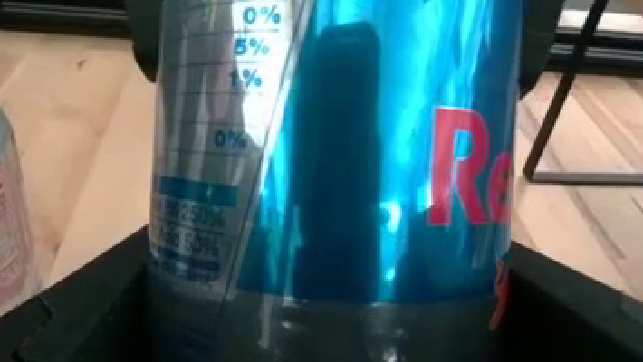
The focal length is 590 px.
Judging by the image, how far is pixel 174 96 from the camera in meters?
0.08

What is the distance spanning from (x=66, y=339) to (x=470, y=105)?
2.11 inches

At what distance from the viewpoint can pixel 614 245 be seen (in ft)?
1.26

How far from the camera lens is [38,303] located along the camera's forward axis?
2.75 inches

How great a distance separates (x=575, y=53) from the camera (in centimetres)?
37.7

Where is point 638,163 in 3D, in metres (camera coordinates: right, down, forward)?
(0.237, -0.014, 0.467)

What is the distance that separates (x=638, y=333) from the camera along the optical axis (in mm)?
69

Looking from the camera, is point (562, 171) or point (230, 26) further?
point (562, 171)

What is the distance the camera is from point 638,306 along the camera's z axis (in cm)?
7.6

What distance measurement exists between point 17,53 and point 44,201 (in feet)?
0.68

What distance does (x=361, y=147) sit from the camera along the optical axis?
0.07 m

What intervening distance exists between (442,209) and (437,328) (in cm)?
1.4

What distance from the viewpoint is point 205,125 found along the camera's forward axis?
7.2 centimetres

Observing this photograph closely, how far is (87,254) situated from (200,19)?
268 mm

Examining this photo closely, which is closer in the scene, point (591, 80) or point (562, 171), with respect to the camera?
point (562, 171)

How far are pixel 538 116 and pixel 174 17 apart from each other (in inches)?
18.62

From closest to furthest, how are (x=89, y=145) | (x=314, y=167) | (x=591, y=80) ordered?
(x=314, y=167)
(x=89, y=145)
(x=591, y=80)

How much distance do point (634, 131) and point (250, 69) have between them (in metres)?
0.52

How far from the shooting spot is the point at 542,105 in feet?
1.71

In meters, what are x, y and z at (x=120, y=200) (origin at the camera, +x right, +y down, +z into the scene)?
(-0.122, 0.012, 0.347)

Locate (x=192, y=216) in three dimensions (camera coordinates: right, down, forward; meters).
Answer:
(-0.016, 0.004, 0.072)

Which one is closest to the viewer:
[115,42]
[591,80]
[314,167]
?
[314,167]
